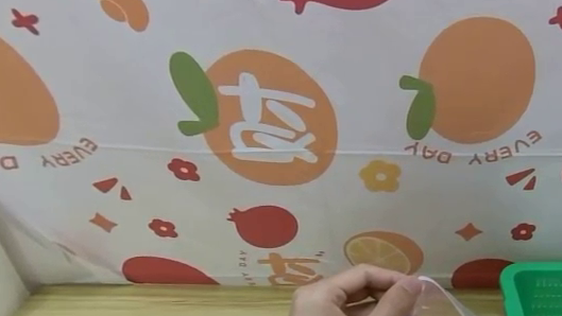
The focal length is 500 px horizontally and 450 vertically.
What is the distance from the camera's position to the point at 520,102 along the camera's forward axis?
45.5 centimetres

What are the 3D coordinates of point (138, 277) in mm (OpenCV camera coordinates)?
(-174, 169, 699)

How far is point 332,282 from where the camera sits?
1.019ft

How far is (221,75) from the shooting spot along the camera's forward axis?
0.499 m

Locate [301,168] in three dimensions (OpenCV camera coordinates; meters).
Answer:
(0.020, 0.011, 0.543)

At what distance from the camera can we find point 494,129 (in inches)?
18.66

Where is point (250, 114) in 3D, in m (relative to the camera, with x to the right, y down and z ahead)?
(-0.025, -0.043, 0.515)

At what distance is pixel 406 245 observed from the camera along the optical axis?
0.592 meters

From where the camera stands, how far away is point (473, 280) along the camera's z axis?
60.9 cm

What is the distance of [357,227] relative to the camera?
581 millimetres

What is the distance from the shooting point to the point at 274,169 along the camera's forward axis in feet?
1.796

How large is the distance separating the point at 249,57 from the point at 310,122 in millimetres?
79

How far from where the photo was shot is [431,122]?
47.9 cm

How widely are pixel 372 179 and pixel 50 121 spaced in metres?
0.300
